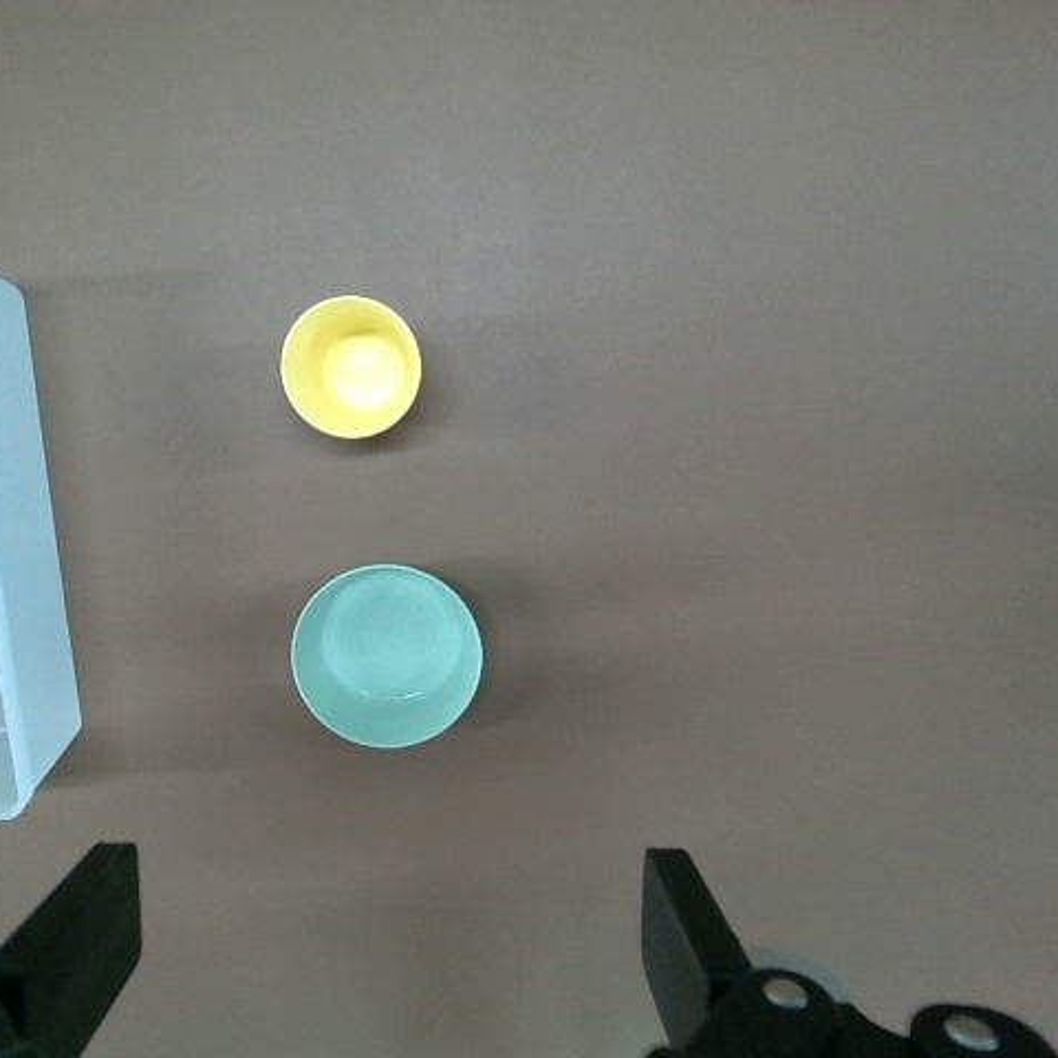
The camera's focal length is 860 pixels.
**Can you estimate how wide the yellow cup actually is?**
about 83 mm

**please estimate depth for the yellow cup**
about 542 mm

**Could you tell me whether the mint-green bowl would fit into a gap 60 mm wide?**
no

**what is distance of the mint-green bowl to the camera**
about 586 mm

